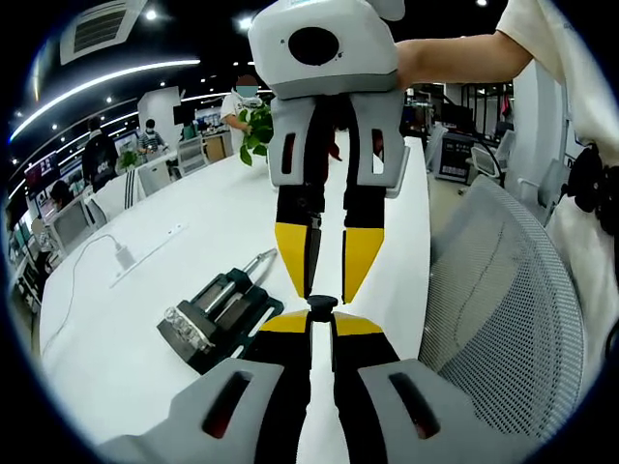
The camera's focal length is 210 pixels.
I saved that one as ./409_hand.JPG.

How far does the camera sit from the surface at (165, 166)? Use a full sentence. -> The surface at (165, 166) has a depth from the camera of 2.65 meters.
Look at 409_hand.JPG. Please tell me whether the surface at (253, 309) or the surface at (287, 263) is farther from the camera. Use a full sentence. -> Between the surface at (253, 309) and the surface at (287, 263), the greater distance from the camera belongs to the surface at (253, 309).
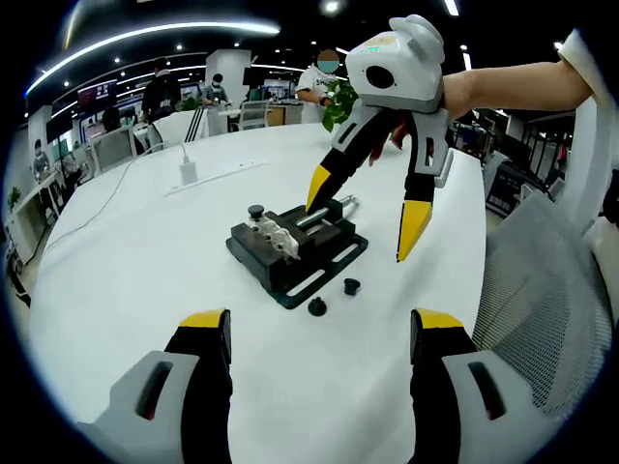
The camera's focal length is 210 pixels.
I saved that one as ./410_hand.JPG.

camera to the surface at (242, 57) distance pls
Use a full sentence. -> From where the picture was taken, the surface at (242, 57) is about 4.01 meters away.
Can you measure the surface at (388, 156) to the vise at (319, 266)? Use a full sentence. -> Measured point to point, the surface at (388, 156) and the vise at (319, 266) are 0.66 meters apart.
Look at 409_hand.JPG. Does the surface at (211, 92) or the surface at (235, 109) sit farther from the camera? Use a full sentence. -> Between the surface at (235, 109) and the surface at (211, 92), the one that lies farther from the camera is the surface at (211, 92).
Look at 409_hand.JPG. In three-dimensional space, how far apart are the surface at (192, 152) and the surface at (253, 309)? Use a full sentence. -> The surface at (192, 152) and the surface at (253, 309) sit about 3.54 meters from each other.
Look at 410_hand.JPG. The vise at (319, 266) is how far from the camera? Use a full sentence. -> The depth of the vise at (319, 266) is 0.24 meters.
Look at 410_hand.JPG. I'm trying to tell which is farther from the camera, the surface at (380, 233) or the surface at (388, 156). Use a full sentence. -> Between the surface at (380, 233) and the surface at (388, 156), the object deeper in the scene is the surface at (388, 156).
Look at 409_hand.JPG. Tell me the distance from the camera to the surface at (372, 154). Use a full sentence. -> The surface at (372, 154) is at a depth of 0.10 meters.
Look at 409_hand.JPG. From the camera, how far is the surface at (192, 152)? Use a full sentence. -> The distance between the lens and the surface at (192, 152) is 2.83 meters.
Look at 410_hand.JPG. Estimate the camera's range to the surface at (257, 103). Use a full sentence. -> The photo places the surface at (257, 103) at a depth of 2.94 meters.
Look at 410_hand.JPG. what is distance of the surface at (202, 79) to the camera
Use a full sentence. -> The range from the camera to the surface at (202, 79) is 3.86 meters.
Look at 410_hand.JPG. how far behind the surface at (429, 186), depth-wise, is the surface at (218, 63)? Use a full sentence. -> The offset in depth of the surface at (218, 63) relative to the surface at (429, 186) is 3.60 meters.
